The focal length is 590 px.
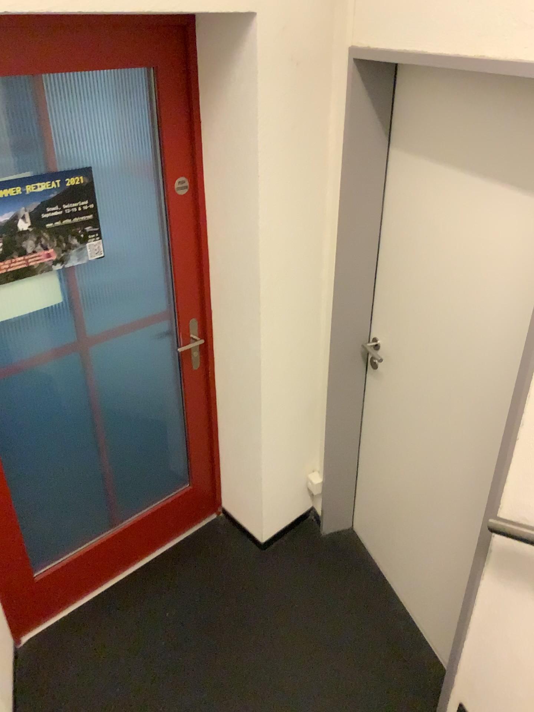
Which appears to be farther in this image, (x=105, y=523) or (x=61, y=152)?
(x=105, y=523)

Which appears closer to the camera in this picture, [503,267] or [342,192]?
[503,267]

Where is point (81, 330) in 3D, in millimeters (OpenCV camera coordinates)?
(-639, -60, 2039)

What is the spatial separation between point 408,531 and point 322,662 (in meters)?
0.58

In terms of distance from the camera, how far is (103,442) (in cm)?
229

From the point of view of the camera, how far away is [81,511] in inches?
93.0

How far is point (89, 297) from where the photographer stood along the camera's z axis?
2016 millimetres

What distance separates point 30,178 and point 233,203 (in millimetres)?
636

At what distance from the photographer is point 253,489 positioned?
253 centimetres

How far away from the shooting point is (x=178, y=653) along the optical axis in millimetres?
2232

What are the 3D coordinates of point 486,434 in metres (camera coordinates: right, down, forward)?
(0.63, 0.25, 1.69)

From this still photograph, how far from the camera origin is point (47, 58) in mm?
1618

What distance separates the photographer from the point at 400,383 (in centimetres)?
215

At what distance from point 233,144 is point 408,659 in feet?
6.40

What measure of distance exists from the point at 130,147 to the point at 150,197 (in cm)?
18

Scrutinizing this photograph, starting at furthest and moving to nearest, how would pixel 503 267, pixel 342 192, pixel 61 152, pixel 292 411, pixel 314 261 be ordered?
pixel 292 411 → pixel 314 261 → pixel 342 192 → pixel 61 152 → pixel 503 267

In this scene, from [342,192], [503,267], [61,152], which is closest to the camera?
[503,267]

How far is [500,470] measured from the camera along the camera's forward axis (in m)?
1.47

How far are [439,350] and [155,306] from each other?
1.04 m

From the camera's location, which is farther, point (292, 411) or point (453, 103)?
point (292, 411)

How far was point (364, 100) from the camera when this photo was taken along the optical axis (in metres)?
1.86

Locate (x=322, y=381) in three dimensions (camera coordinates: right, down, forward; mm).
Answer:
(236, 136, 2455)

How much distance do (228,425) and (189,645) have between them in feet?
2.80
